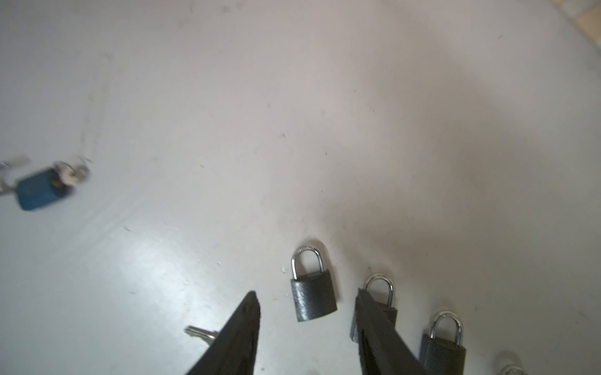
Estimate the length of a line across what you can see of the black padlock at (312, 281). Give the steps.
Physical size ≈ 3.2 cm
Edge pixels: (291, 286), (330, 278)
Size in pixels = √((330 - 291)² + (286 - 278)²) = 40 px
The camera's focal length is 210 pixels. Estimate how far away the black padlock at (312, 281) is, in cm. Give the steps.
Depth = focal length · physical size / size in pixels = 210 · 3.2 / 40 = 16.8 cm
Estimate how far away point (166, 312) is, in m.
0.16
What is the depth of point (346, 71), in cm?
20.1
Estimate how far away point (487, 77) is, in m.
0.21
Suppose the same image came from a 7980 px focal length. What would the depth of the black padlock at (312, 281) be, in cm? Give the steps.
Depth = focal length · physical size / size in pixels = 7980 · 3.2 / 40 = 638.4 cm
